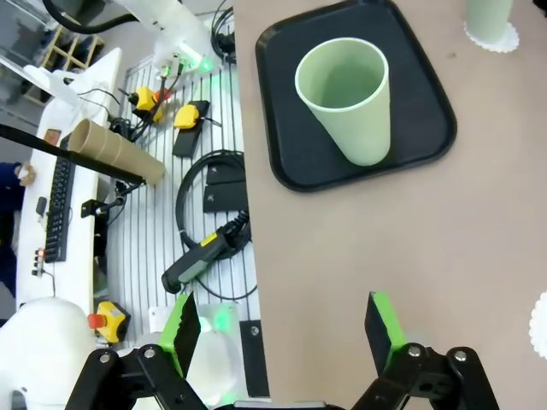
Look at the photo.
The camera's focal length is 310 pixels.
The z-distance from the camera to point (165, 282) is 60.9 centimetres.
A string stretched from point (165, 282) to point (469, 155) would measure 58.9 centimetres.
When point (266, 246) and point (469, 155) are compared by distance to the camera, the closer is point (469, 155).
Relative to the camera, point (395, 188) sits at a depth of 37.3 centimetres.
Depth-wise, of point (461, 137) and point (274, 136), the nearer is point (461, 137).
The camera sees the tray cup at (346, 97) at a depth of 34.9 centimetres.
The tray cup at (346, 97) and point (395, 188) are 12.8 centimetres apart.
